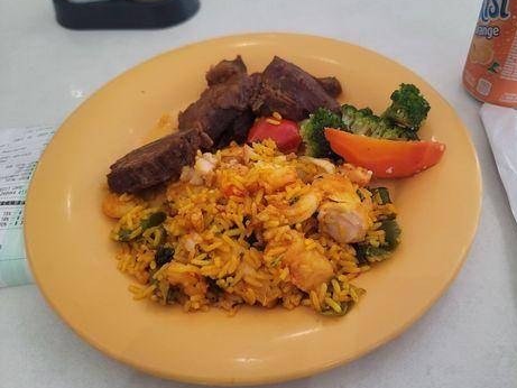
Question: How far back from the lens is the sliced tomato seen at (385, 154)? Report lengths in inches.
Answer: 14.0 in

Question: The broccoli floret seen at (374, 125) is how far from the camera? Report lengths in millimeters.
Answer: 381 mm

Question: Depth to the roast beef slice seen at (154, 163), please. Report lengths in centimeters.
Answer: 35.7 cm

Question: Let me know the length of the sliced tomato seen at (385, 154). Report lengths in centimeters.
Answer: 6.9 cm

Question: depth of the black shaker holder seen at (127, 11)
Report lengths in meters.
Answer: 0.524 m

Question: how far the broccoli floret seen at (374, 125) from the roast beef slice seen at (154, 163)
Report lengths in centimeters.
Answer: 14.5 cm

